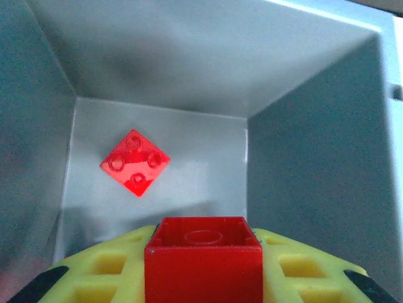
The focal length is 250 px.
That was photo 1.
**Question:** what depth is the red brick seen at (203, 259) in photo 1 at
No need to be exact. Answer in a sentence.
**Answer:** That's 6 centimetres.

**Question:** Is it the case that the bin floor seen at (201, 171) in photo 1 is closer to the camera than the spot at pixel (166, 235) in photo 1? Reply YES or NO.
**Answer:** NO

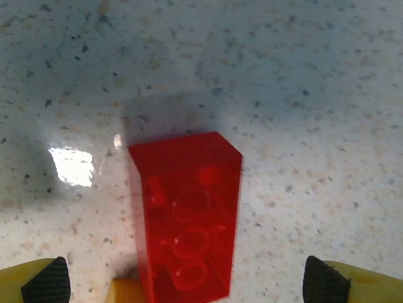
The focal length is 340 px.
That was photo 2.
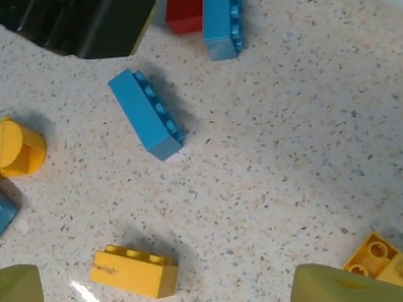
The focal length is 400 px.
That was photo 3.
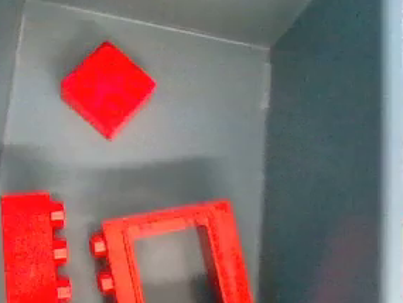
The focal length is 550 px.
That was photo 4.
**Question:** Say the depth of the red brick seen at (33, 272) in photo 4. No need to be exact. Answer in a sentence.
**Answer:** It's 22 centimetres away.

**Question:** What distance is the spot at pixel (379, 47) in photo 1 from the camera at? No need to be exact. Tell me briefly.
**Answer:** Estimated at 9 centimetres.

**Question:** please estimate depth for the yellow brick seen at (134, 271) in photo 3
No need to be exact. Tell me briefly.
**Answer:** Close to 24 centimetres.

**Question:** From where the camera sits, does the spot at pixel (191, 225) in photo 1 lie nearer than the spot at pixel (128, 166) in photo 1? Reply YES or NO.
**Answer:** YES

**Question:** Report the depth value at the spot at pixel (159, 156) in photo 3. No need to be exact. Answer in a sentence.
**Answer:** The spot at pixel (159, 156) in photo 3 sits about 28 centimetres away.

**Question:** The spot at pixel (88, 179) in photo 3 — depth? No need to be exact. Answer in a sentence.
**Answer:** That's 30 centimetres.

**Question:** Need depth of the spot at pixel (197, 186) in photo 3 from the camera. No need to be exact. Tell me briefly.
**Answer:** Around 28 centimetres.

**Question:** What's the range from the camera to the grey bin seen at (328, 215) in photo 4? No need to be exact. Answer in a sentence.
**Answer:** It's 21 centimetres away.

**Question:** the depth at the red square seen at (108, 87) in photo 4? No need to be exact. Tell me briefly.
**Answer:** Estimated at 27 centimetres.

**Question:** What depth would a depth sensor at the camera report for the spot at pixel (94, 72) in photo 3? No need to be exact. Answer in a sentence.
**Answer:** The spot at pixel (94, 72) in photo 3 sits about 33 centimetres away.

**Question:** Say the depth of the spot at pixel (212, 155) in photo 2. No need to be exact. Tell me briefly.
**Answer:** Estimated at 10 centimetres.

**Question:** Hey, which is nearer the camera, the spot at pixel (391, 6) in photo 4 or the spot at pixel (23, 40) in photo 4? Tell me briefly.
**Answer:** The spot at pixel (391, 6) in photo 4, I think.

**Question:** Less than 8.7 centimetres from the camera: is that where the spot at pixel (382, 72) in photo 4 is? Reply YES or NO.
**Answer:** NO

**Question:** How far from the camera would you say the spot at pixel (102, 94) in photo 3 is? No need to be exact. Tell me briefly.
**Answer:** Maybe 32 centimetres.

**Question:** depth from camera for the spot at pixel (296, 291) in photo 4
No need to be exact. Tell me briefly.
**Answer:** Roughly 23 centimetres from the viewpoint.

